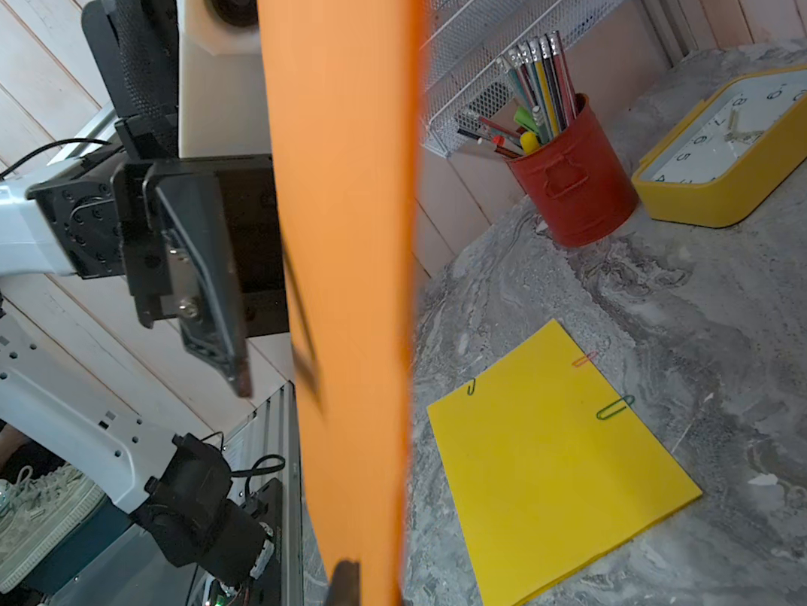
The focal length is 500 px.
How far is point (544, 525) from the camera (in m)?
0.344
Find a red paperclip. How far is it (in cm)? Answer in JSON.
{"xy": [584, 360], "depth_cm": 42.2}
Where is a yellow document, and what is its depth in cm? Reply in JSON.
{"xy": [549, 470], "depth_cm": 37.0}
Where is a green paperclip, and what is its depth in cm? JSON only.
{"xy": [614, 406], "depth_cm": 37.2}
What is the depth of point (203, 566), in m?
0.484
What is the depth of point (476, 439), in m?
0.443
